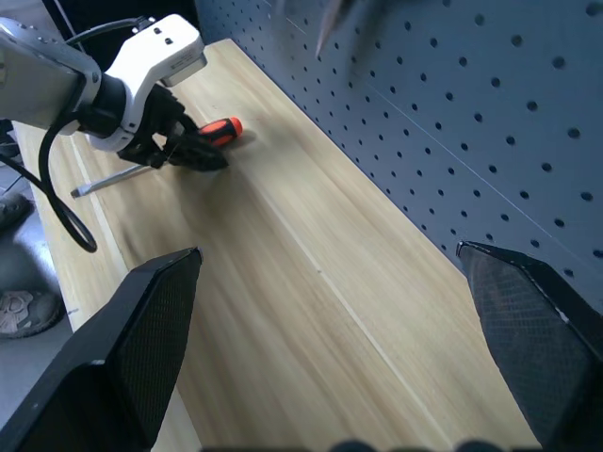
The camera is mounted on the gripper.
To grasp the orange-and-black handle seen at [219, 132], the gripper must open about 0.025 metres.
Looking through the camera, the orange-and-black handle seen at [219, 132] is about 0.385 metres away.
